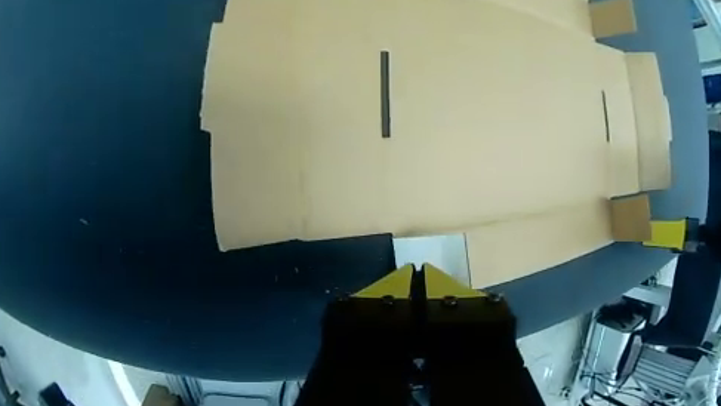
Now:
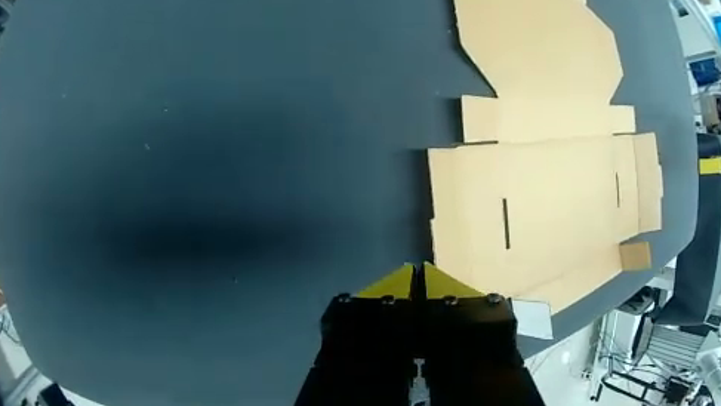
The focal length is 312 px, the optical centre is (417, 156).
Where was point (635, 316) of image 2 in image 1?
[624, 334]
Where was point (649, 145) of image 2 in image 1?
[648, 68]
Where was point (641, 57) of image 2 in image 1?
out of view
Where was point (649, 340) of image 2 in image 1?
[636, 361]
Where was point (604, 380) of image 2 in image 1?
[584, 400]
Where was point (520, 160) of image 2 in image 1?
[420, 3]
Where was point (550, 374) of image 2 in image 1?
hidden
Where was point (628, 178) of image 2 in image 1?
[621, 107]
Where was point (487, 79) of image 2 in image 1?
out of view
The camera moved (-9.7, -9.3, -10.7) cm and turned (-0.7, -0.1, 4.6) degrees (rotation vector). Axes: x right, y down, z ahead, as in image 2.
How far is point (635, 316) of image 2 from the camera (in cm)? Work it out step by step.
Same point in image 1: (624, 334)
Lens distortion: too large to triangulate
Depth ≈ 117.5 cm
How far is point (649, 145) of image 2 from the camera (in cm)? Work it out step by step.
Same point in image 1: (648, 68)
Lens distortion: too large to triangulate
Depth ≈ 34.3 cm
